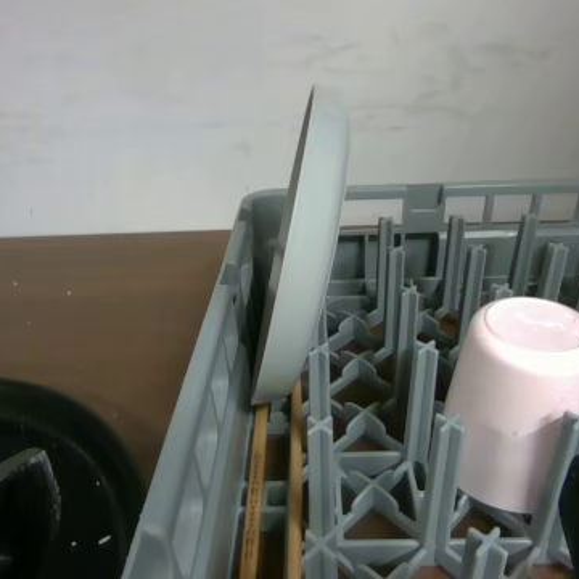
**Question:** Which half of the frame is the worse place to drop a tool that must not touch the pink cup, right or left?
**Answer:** right

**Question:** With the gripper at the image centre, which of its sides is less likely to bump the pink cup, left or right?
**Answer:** left

